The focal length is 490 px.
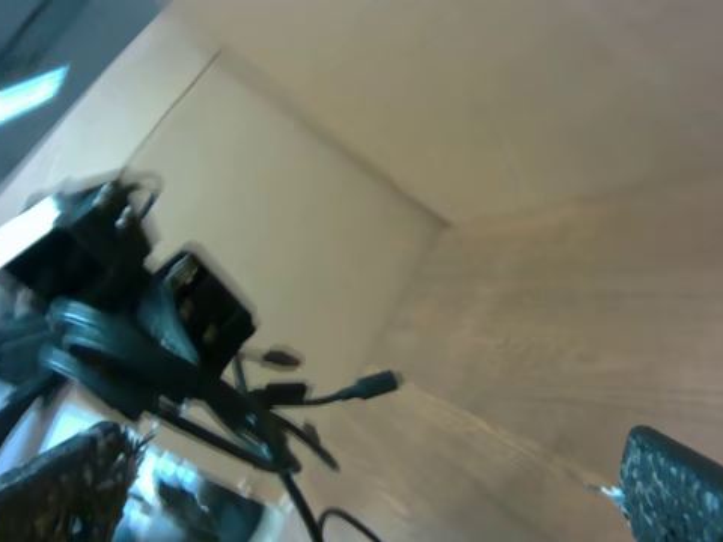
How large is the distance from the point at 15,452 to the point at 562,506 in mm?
476

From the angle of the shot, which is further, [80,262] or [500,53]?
[500,53]

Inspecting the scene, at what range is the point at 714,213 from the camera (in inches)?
20.24

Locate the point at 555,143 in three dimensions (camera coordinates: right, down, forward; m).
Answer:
(0.272, -0.179, 0.672)

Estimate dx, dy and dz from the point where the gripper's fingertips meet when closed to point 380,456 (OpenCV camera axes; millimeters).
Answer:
(29, 286, 748)

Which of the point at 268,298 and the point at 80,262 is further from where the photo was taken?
the point at 268,298

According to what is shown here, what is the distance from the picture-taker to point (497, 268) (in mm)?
856

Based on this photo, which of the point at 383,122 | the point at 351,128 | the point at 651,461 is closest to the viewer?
the point at 651,461

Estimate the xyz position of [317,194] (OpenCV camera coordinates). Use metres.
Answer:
(-0.101, -0.175, 1.136)

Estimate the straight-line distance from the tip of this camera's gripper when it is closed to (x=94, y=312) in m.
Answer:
0.225

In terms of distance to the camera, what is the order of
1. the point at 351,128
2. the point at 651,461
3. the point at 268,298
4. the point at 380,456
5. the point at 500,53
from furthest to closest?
the point at 268,298 → the point at 351,128 → the point at 380,456 → the point at 500,53 → the point at 651,461

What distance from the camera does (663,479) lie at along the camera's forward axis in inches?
3.08

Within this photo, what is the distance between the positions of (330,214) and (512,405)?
2.173 feet

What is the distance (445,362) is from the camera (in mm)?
832

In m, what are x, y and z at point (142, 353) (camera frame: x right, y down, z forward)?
(-0.107, 0.040, 0.245)

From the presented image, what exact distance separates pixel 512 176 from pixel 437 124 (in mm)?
154

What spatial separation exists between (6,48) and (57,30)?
0.303 m

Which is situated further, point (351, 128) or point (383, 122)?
point (351, 128)

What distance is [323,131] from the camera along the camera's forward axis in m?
1.109

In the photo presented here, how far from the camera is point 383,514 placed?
738mm

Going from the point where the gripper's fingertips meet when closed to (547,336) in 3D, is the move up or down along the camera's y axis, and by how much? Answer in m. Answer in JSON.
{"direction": "down", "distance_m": 0.053}

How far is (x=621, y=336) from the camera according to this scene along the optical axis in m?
0.534

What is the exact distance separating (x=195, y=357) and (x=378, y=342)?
2.994 feet

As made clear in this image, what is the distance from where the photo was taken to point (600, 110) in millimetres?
570

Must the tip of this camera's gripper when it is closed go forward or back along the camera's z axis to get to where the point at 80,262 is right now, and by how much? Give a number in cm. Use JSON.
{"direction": "forward", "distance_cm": 17.1}

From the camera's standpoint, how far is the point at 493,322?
771mm

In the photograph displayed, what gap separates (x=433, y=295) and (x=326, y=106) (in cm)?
44.7
